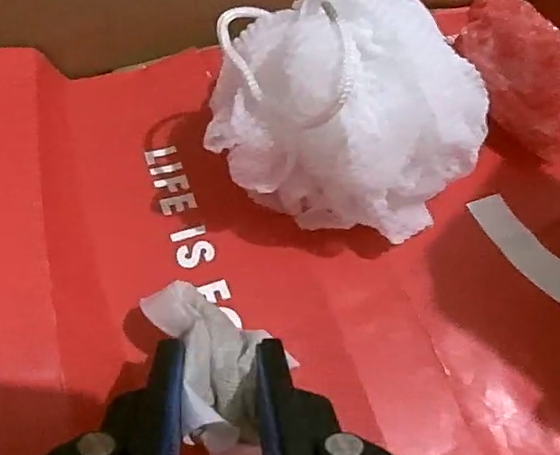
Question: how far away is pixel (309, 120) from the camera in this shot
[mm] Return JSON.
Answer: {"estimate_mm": 126}

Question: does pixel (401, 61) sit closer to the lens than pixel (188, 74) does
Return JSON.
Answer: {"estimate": true}

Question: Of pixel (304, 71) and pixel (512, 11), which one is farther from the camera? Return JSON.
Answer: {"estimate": "pixel (512, 11)"}

